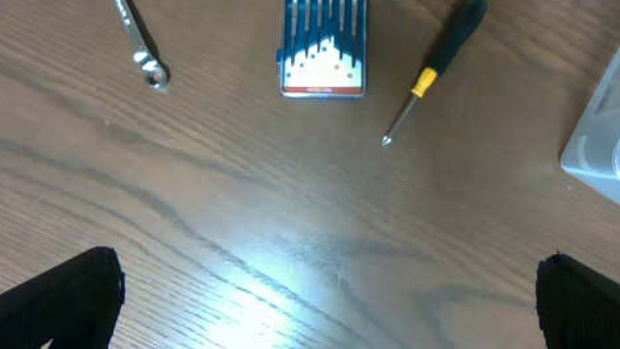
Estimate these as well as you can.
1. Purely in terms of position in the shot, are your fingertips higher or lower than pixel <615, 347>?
higher
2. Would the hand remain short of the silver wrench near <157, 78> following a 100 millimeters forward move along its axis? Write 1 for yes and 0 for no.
1
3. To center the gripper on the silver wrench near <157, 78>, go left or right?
left
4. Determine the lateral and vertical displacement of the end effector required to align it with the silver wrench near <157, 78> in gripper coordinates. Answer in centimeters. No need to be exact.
left: 15; down: 5
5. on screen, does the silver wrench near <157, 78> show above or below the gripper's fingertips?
above
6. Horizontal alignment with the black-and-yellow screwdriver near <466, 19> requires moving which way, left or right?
right
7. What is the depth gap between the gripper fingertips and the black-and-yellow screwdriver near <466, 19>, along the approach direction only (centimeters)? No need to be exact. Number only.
30
